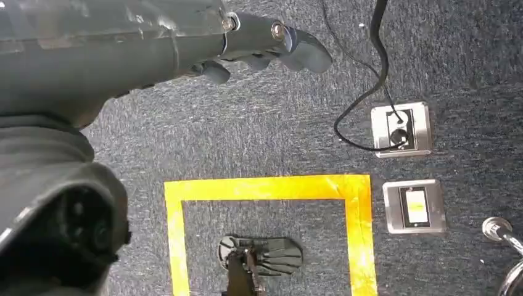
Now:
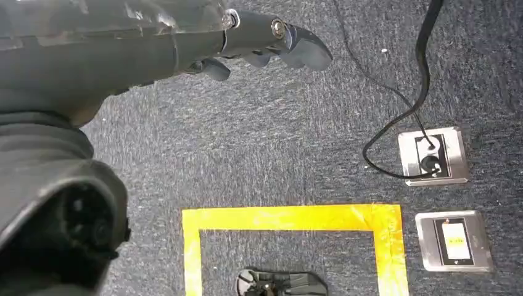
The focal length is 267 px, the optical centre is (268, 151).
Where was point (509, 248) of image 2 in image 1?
[460, 212]
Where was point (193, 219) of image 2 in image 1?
[175, 190]
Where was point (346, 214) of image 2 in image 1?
[321, 184]
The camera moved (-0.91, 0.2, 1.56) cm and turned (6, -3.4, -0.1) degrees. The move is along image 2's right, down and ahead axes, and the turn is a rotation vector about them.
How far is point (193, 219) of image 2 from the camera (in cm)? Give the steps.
Match in image 1: (175, 190)
Lens distortion: small
With the camera's turn undone = (175, 190) rotated by (-6, 3.4, 0.1) degrees = (191, 218)
Parallax in x = 191 - 193 = -2 px, too small to triangulate
Depth: about 55.8 cm
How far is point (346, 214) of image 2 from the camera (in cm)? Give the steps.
Match in image 1: (321, 184)
Lens distortion: small
With the camera's turn undone = (321, 184) rotated by (-6, 3.4, 0.1) degrees = (339, 214)
Parallax in x = 339 - 346 = -7 px, too small to triangulate
Depth: about 44.6 cm
